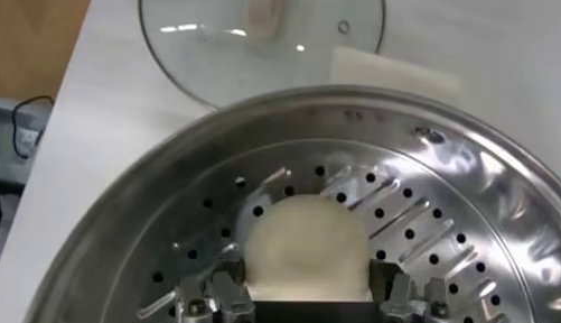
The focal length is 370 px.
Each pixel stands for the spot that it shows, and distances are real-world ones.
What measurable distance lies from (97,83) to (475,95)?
0.431 meters

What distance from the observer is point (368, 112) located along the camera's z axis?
0.203 m

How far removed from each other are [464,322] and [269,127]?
0.178 meters

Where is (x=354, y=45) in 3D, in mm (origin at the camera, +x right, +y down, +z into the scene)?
(86, -134, 431)

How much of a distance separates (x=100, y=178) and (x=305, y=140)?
24.8 cm

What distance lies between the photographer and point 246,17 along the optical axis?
392 mm

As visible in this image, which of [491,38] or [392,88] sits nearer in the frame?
[392,88]

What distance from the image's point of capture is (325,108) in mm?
198

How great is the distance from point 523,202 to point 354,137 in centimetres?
10.5

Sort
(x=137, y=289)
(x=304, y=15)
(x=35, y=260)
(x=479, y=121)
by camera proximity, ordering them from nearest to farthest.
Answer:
1. (x=479, y=121)
2. (x=137, y=289)
3. (x=35, y=260)
4. (x=304, y=15)

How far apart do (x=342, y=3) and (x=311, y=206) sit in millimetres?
301

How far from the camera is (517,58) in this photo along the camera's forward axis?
1.466 ft

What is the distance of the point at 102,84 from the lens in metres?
0.408

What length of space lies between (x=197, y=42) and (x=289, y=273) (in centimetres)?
30.3

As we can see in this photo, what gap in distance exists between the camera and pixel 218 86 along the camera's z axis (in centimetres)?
41.3

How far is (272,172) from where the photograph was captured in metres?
0.249

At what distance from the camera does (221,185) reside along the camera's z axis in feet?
0.803

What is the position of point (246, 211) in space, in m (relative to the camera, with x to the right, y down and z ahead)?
(-0.022, 0.033, 0.244)

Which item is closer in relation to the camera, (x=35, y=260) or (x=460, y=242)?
(x=460, y=242)

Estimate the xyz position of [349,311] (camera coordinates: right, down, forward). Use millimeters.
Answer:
(30, 65, 155)

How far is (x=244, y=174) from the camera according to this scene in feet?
0.812

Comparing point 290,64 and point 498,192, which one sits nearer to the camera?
point 498,192

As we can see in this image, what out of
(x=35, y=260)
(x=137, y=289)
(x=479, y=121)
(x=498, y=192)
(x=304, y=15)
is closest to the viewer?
(x=479, y=121)
